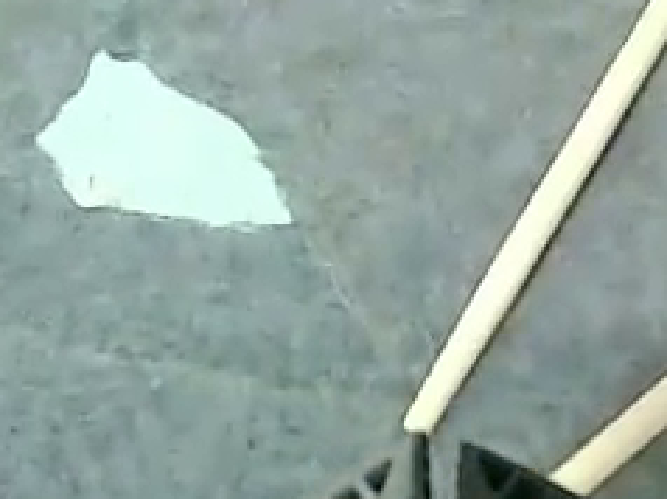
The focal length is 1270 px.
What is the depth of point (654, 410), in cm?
18.0
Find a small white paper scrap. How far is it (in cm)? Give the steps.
Location: (135, 147)
Opposite edges: (63, 105), (258, 227)
Span in the image = sqrt((258 - 63)^2 + (227 - 105)^2) = 230 px
Actual span ≈ 3.5 cm
Depth = focal length * actual span / span in the image = 1270 * 3.5 / 230 = 19.3 cm
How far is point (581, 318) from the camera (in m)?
0.183
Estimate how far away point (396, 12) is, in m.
0.190
